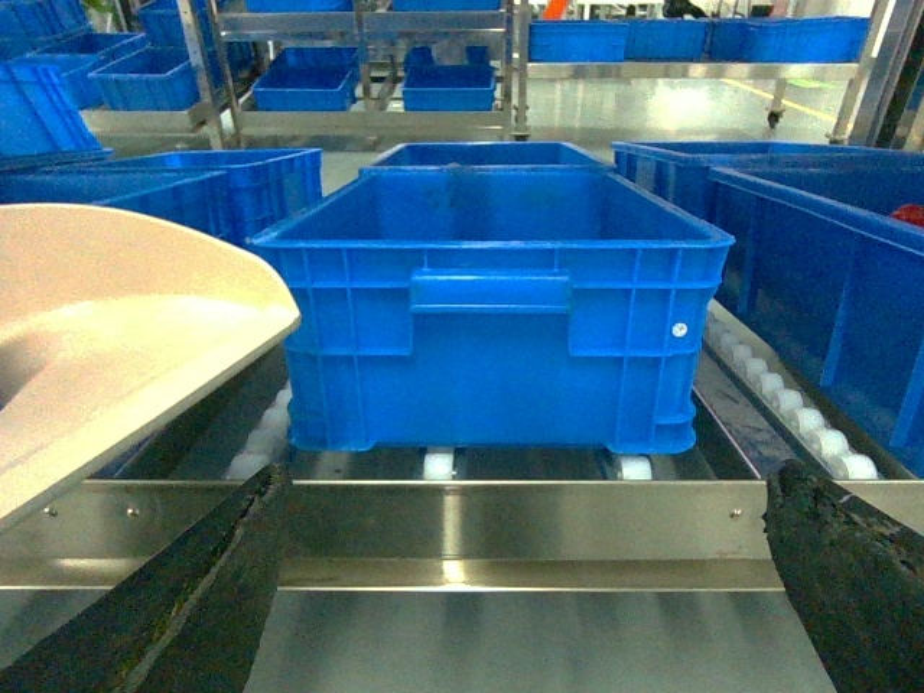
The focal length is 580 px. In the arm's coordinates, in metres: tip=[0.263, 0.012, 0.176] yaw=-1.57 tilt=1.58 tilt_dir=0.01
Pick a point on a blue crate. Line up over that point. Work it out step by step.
Blue crate: at (498, 309)
Spot straight below the gripper: below the image
Offset right in the image ≈ 0.002 m
Offset up in the image ≈ 0.262 m
Image right, in the arm's axes = (cos(yaw), sin(yaw)) = (cos(-1.57), sin(-1.57)) = (0.001, -1.000)
Image up, in the arm's axes = (-sin(yaw), cos(yaw)) = (1.000, 0.001)
Move = offset right × image right + offset up × image up = 0.002 × (0.001, -1.000) + 0.262 × (1.000, 0.001) = (0.262, -0.002) m
Goal = tip + move = (0.263, 0.012) + (0.262, -0.002) = (0.525, 0.010) m
Length of the move = √(0.262² + (-0.002)²) = 0.262 m
Lined up to begin with (within 0.02 m)? 0.262 ≥ 0.02, so no
